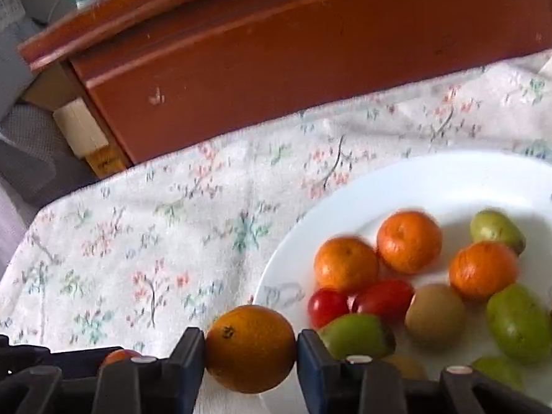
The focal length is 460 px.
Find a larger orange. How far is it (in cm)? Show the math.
Pixel: (250, 357)
Opposite edges: (250, 305), (250, 394)
Size in the image = 394 − 305 = 89 px
Actual size ≈ 2.8 cm
Distance = focal length × actual size ÷ size in the image = 460 × 2.8 ÷ 89 = 14.5 cm
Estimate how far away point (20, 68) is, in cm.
56.9
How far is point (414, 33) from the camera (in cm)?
30.8
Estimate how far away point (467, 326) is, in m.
0.188
